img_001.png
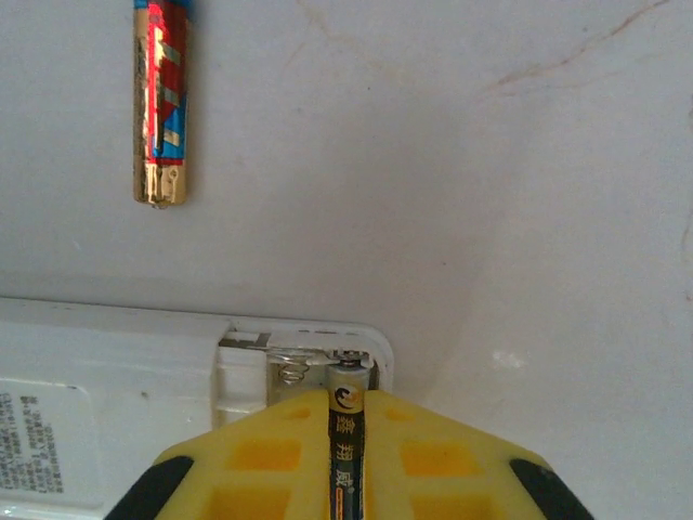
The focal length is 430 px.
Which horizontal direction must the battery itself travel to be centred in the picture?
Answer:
right
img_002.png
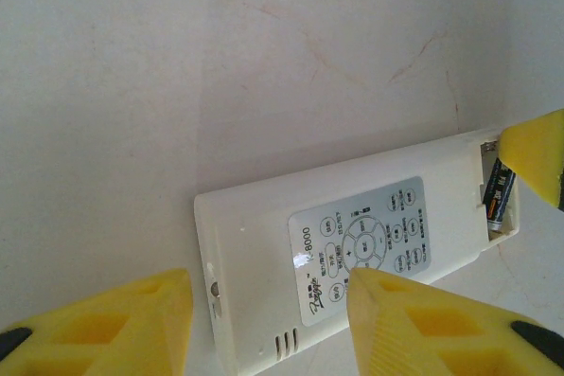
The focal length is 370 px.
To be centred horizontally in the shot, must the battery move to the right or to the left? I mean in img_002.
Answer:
left
